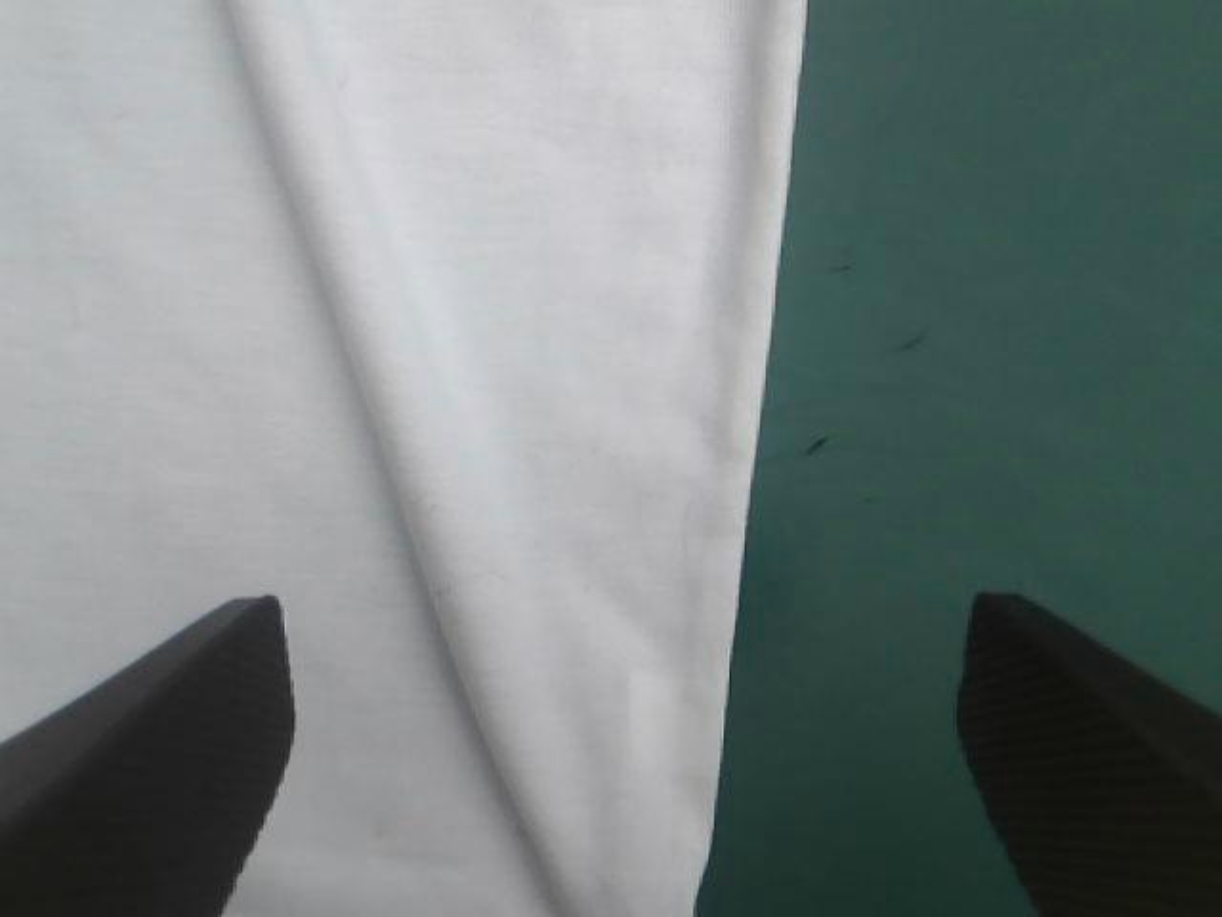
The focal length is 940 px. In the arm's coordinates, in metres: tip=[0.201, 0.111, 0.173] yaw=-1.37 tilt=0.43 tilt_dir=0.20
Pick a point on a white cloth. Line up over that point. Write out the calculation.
White cloth: pixel (388, 300)
Going straight down, the gripper lands at: (613, 584)
Gap right in the image ≈ -0.054 m
Gap up in the image ≈ 0.063 m
Image right, in the arm's axes = (cos(yaw), sin(yaw)) = (cos(-1.37), sin(-1.37)) = (0.199, -0.980)
Image up, in the arm's axes = (-sin(yaw), cos(yaw)) = (0.980, 0.199)
Move = gap right × image right + gap up × image up = -0.054 × (0.199, -0.980) + 0.063 × (0.980, 0.199) = (0.051, 0.065) m
New position = tip + move = (0.201, 0.111) + (0.051, 0.065) = (0.252, 0.176) m
Length of the move = √(0.051² + 0.065²) = 0.083 m
Lined up already (within 0.02 m)? 0.083 ≥ 0.02, so no
